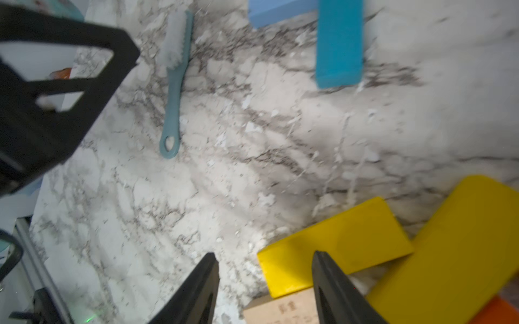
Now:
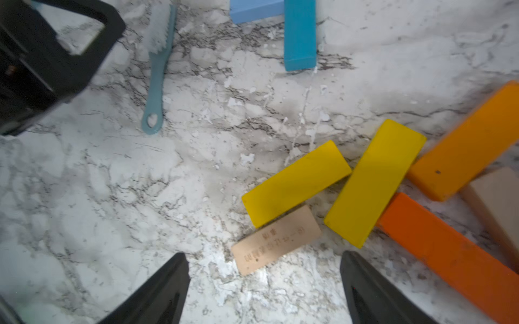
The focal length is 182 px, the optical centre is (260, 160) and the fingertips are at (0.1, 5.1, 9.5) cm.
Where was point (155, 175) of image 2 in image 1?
[172, 204]
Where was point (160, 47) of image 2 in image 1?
[175, 61]
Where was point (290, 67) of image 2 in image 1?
[324, 84]
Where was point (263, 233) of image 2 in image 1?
[280, 304]
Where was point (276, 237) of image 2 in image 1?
[295, 313]
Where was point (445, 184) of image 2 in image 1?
out of view
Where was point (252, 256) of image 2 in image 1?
out of view
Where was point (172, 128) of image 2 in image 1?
[187, 153]
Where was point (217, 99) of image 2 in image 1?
[233, 123]
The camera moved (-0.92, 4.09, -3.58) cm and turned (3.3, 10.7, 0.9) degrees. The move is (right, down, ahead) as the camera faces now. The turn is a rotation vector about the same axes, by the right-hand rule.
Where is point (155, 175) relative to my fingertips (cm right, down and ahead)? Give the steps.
Match in image 1: (172, 204)
Lens distortion: small
Corrected for the turn = (172, 204) rotated by (-3.3, -10.7, -0.9) degrees = (124, 223)
Parallax in y = 223 - 175 = 48 px
Pixels from centre = 223 - 160 = 63 px
Depth = (focal length * move down - pixels from centre * move ahead) / parallax = (182 * 4.09 - 63 * (-3.58)) / 48 = (744.38 - (-225.54)) / 48 = 969.92 / 48 = 20.2 cm
Right of the camera = (x - centre x) * depth / focal length = (155 - 260) * 20.2 / 182 = -11.7 cm
Down from the camera = (y - centre y) * depth / focal length = (175 - 160) * 20.2 / 182 = 1.7 cm
Offset = (right, down, depth) - fingertips = (-11.7, 1.7, 20.2) - (0.1, 5.1, 9.5) = (-11.8, -3.4, 10.7) cm
Between the fingers? no
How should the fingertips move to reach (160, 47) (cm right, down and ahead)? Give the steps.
Match in image 1: (175, 61)
Lens distortion: small
Corrected for the turn = (175, 61) rotated by (-3.3, -10.7, -0.9) degrees = (131, 66)
Parallax in x = 131 - 160 = -29 px
Pixels from centre = 131 - 260 = -129 px
Depth = (focal length * move right - pixels from centre * move ahead) / parallax = (182 * (-0.92) - (-129) * (-3.58)) / (-29) = (-167.44 - 461.82) / (-29) = -629.26 / (-29) = 21.7 cm
Right of the camera: about -12.1 cm
Down from the camera: about -12.7 cm
Offset = (right, down, depth) - fingertips = (-12.1, -12.7, 21.7) - (0.1, 5.1, 9.5) = (-12.2, -17.8, 12.2) cm
Between the fingers? no
